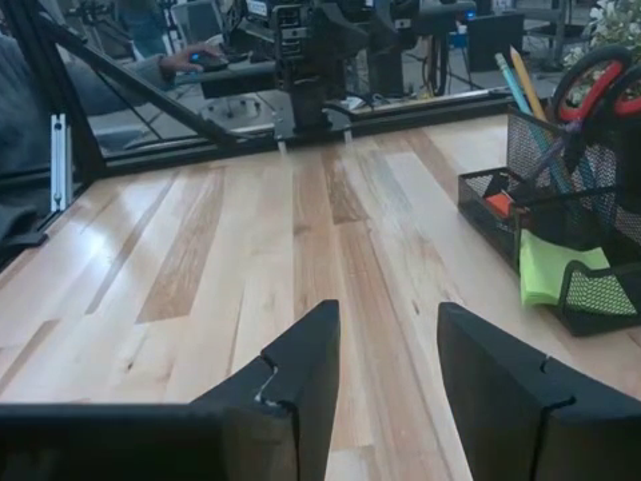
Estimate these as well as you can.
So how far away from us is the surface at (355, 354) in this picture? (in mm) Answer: about 295 mm
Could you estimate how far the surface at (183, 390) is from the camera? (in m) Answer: about 0.293 m
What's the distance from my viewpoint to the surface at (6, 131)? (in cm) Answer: about 77.3 cm
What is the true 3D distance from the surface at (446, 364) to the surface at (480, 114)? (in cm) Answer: about 70.5 cm
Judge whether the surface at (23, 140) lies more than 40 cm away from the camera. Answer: yes
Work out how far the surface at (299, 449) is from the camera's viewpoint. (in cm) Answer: about 6.0 cm
